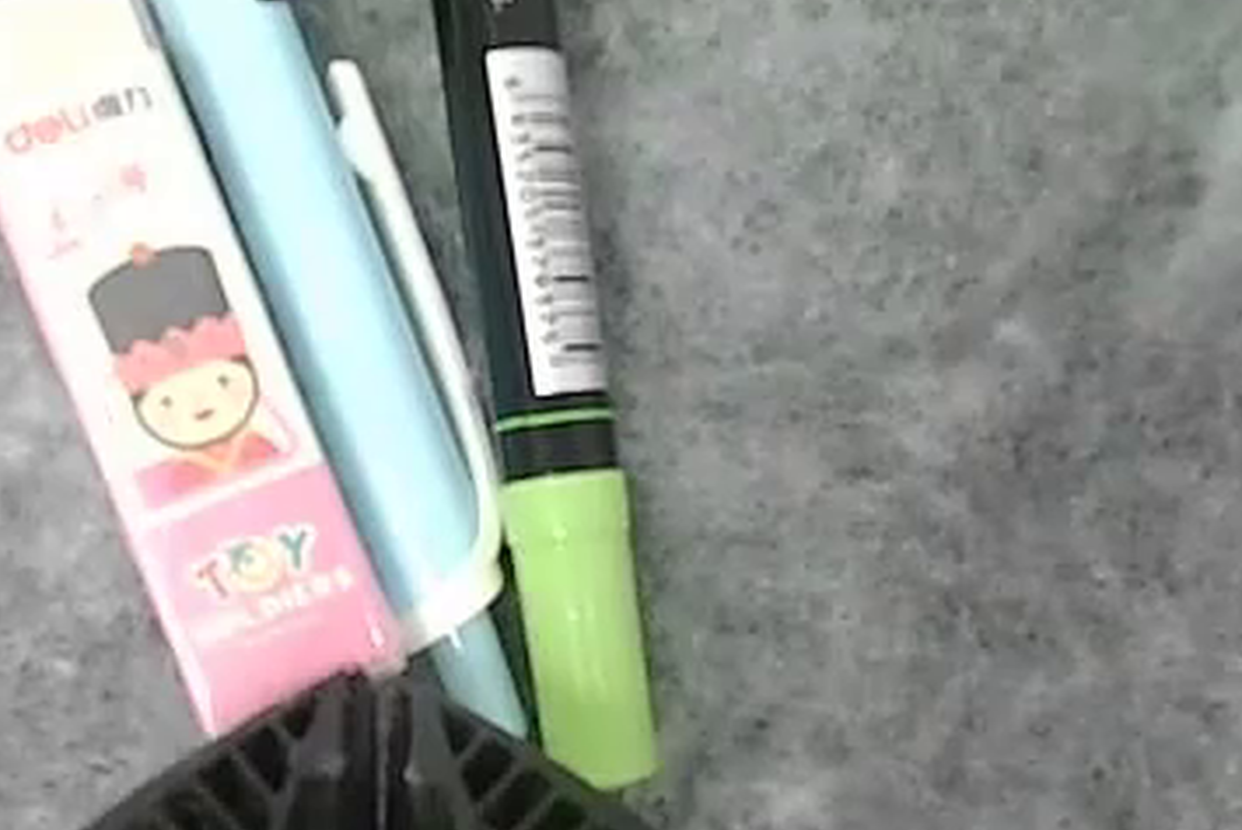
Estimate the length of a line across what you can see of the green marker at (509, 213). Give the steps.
True size: about 1.0 cm
Edges: (462, 220), (586, 203)
Size in pixels = sqrt((586 - 462)^2 + (220 - 203)^2) = 125 px
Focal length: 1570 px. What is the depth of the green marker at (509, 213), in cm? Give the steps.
Distance = focal length * true size / size in pixels = 1570 * 1.0 / 125 = 12.6 cm
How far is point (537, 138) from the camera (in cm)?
12.9
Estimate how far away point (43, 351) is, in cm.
13.4
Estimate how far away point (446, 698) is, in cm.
13.1
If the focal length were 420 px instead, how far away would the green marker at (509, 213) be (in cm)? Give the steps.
Distance = focal length * true size / size in pixels = 420 * 1.0 / 125 = 3.4 cm
